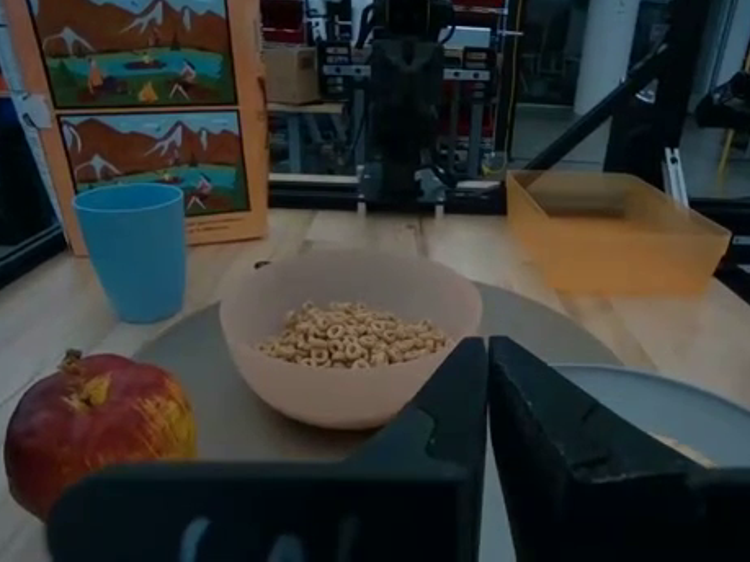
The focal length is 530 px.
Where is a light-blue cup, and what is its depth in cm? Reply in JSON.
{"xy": [128, 213], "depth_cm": 39.3}
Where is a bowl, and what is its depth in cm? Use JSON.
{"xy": [332, 397], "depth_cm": 29.0}
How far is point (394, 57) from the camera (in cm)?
51.8
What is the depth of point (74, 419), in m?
0.221
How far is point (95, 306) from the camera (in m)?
0.466
